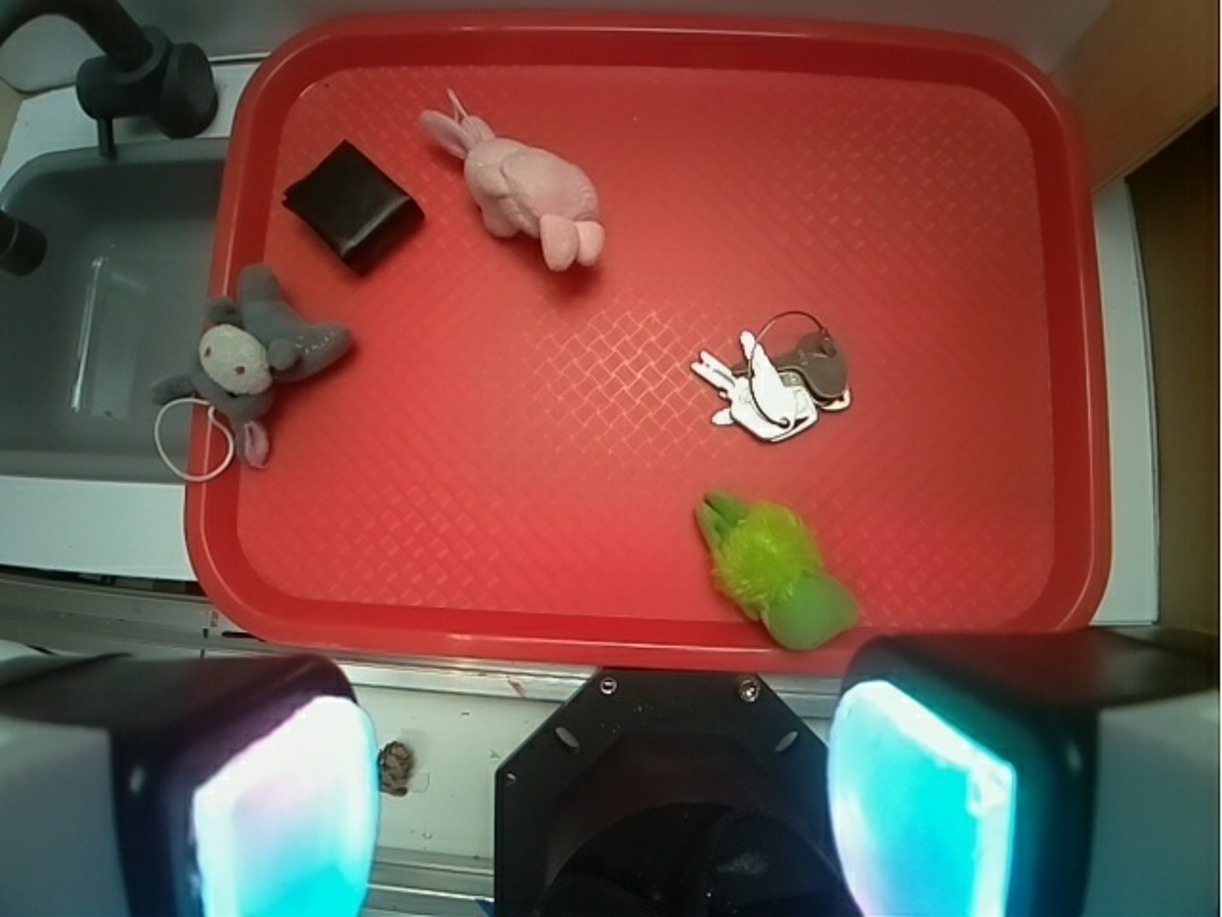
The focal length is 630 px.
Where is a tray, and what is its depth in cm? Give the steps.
Position in the image: (573, 554)
Opposite edges: (354, 329), (1100, 362)
Size in the image = √((1100 − 354)² + (362 − 329)²) = 747 px
Real size ≈ 35.3 cm
Depth = focal length × real size ÷ size in the image = 630 × 35.3 ÷ 747 = 29.8 cm
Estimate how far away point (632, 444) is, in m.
0.294
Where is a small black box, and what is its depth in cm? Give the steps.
Position in the image: (354, 201)
Opposite edges: (313, 168), (394, 246)
Size in the image = √((394 − 313)² + (246 − 168)²) = 112 px
Real size ≈ 5.5 cm
Depth = focal length × real size ÷ size in the image = 630 × 5.5 ÷ 112 = 30.9 cm
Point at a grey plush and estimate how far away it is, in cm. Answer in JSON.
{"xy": [249, 354], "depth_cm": 27.1}
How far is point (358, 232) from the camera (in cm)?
29.1
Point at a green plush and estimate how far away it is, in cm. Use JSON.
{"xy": [772, 568], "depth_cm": 25.6}
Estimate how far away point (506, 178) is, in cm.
27.6
